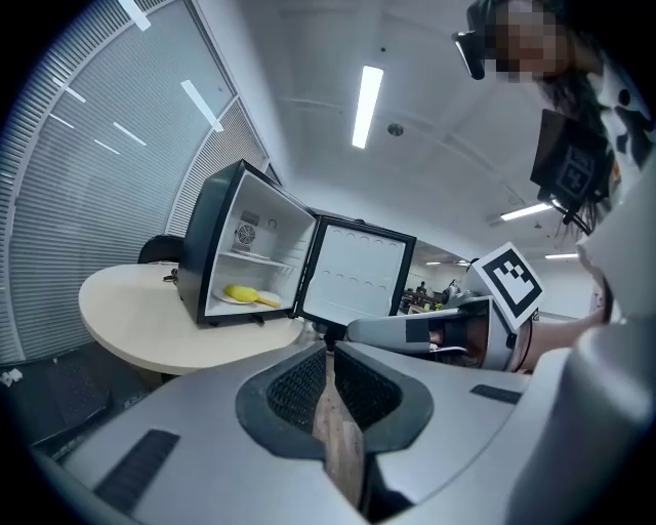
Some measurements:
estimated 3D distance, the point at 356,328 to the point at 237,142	2119 mm
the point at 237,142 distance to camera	1311 mm
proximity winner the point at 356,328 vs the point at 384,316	the point at 356,328
